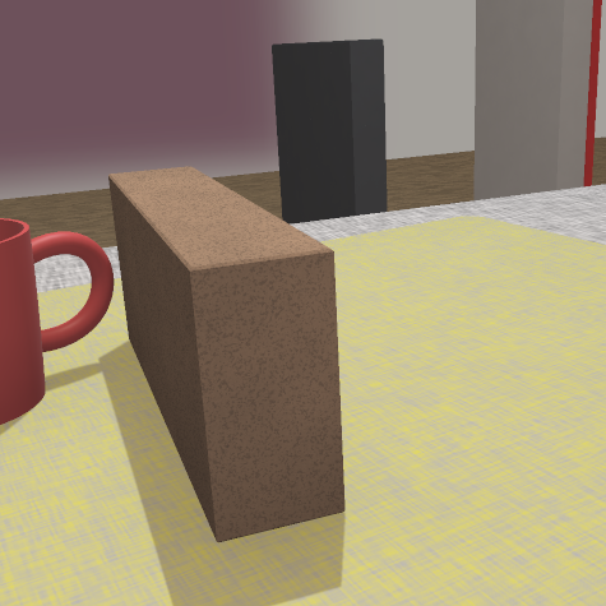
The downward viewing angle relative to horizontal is 18°.
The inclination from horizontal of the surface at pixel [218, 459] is 90°.
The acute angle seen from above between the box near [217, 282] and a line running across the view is 71°.
